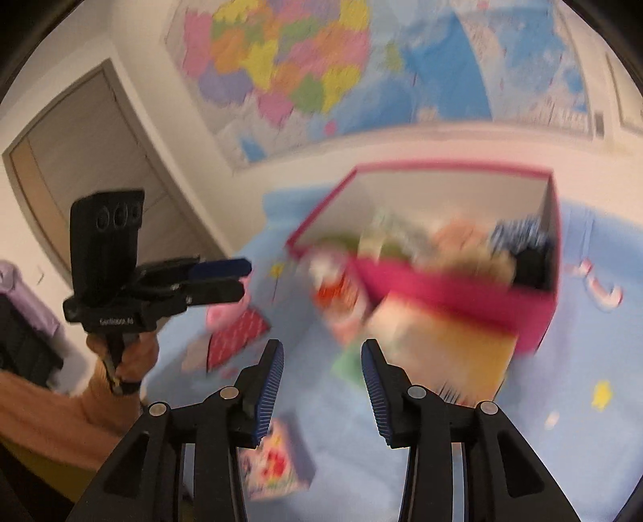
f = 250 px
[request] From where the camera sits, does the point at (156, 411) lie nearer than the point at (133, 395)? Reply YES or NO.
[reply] YES
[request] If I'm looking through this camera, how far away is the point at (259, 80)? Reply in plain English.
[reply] I'd estimate 0.365 m.
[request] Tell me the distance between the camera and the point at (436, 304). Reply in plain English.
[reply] 0.185 m or so.
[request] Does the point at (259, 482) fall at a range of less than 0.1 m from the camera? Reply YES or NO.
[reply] NO
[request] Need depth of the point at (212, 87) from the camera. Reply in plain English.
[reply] Roughly 0.455 m.
